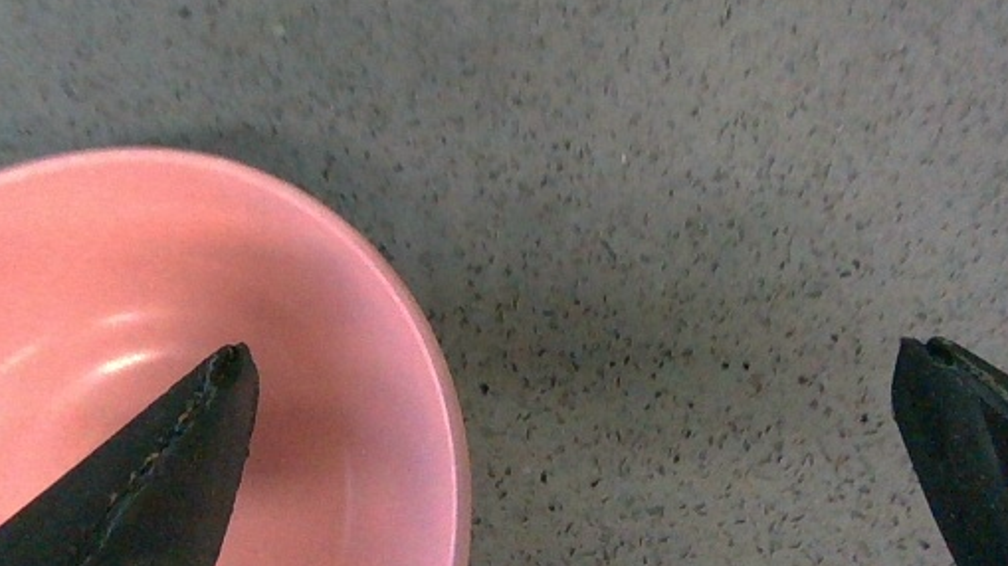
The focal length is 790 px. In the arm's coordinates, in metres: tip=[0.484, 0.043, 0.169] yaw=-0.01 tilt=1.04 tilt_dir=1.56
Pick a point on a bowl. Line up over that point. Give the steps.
Bowl: pixel (94, 353)
Going straight down, the gripper lands at: (507, 490)
Offset right in the picture ≈ -0.100 m
Offset up in the picture ≈ 0.026 m
Picture right, in the arm's axes = (cos(yaw), sin(yaw)) = (cos(-0.01), sin(-0.01)) = (1.000, -0.010)
Picture up, in the arm's axes = (-sin(yaw), cos(yaw)) = (0.010, 1.000)
Move = offset right × picture right + offset up × picture up = -0.100 × (1.000, -0.010) + 0.026 × (0.010, 1.000) = (-0.100, 0.027) m
Goal = tip + move = (0.484, 0.043) + (-0.100, 0.027) = (0.384, 0.070) m
Length of the move = √((-0.100)² + 0.027²) = 0.104 m
Lined up already (within 0.02 m)? 0.104 ≥ 0.02, so no
